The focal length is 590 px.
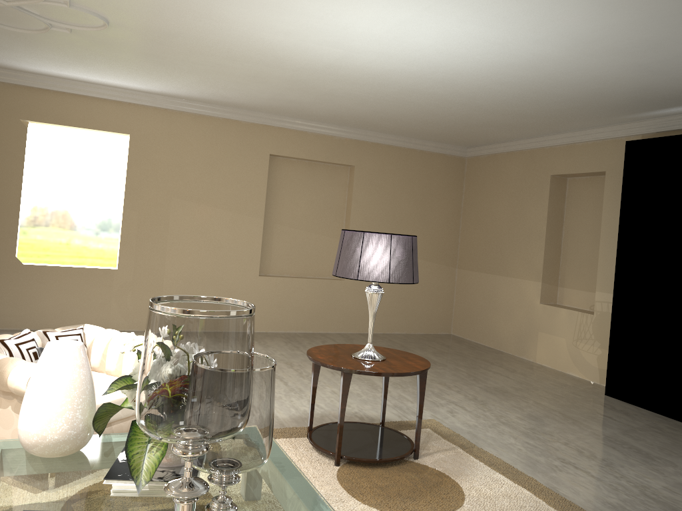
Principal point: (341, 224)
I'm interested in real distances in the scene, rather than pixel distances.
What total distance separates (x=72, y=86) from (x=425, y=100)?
10.9ft

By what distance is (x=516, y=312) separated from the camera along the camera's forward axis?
6.39m

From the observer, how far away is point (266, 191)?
6.41m

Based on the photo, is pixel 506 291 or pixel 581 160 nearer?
pixel 581 160

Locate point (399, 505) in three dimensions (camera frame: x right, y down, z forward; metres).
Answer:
(0.26, 1.23, 2.57)

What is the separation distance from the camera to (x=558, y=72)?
396 centimetres

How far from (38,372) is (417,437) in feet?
6.25

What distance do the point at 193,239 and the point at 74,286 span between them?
1.20 meters

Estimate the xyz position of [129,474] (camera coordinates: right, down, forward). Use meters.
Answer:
(-0.66, 0.79, 1.85)

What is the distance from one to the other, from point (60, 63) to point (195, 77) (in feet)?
3.68

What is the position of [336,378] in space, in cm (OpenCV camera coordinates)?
(-4, 124, 470)

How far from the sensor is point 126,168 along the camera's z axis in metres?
5.83

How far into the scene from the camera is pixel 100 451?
647cm

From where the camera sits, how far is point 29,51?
4.66 metres

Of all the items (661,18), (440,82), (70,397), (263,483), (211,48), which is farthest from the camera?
(263,483)

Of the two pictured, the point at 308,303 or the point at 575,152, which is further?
the point at 308,303

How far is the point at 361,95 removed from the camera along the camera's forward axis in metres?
5.13

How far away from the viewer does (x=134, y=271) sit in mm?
5881

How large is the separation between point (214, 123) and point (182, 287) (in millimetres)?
1732

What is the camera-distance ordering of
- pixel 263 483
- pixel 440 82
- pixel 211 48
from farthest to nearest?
pixel 263 483 > pixel 440 82 > pixel 211 48

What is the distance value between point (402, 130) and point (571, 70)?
286cm

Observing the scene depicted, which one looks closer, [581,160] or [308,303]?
[581,160]

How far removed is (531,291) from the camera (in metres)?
6.21
